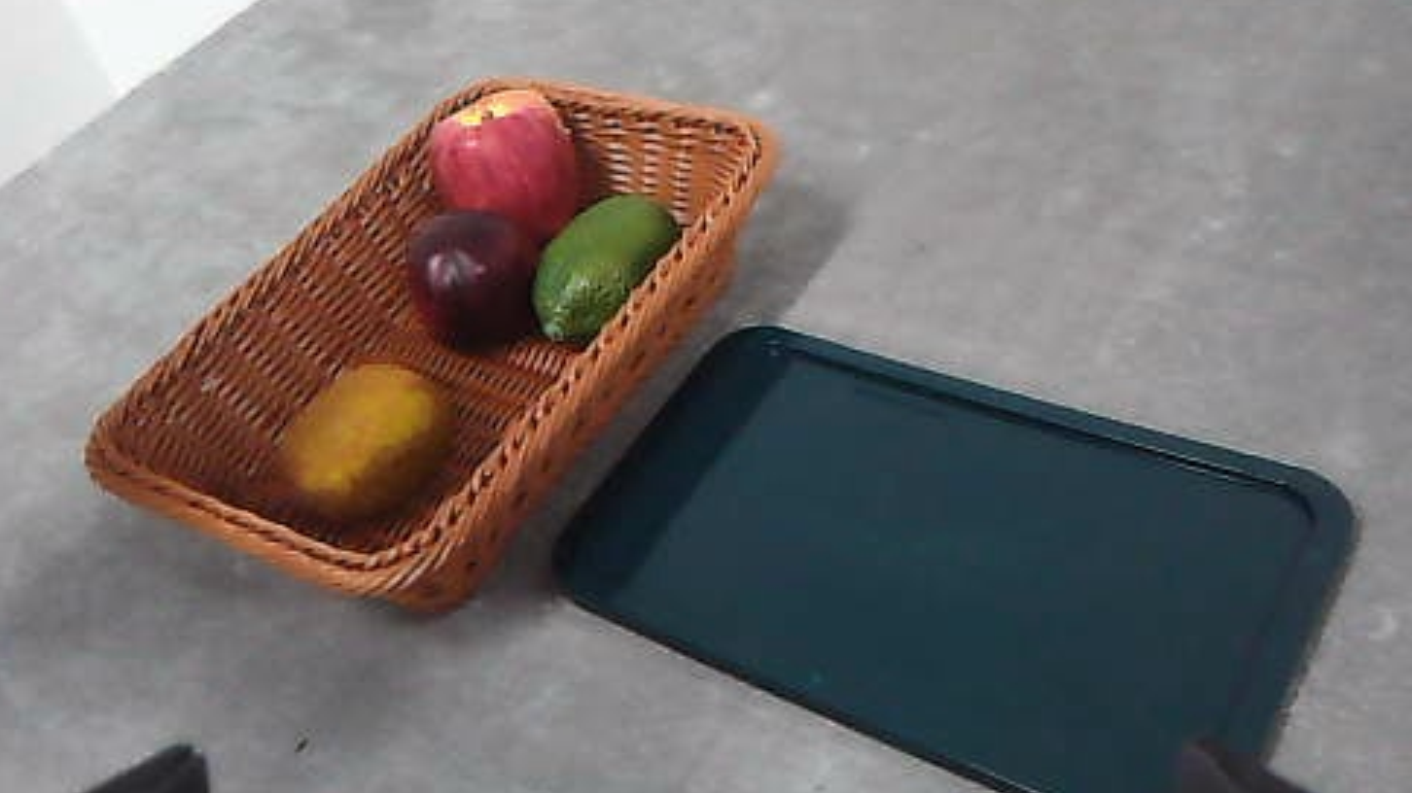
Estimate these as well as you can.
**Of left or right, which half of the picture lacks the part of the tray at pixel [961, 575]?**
left

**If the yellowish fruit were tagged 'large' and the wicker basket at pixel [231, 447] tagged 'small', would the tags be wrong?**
yes

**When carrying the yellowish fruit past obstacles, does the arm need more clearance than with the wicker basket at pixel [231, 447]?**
no

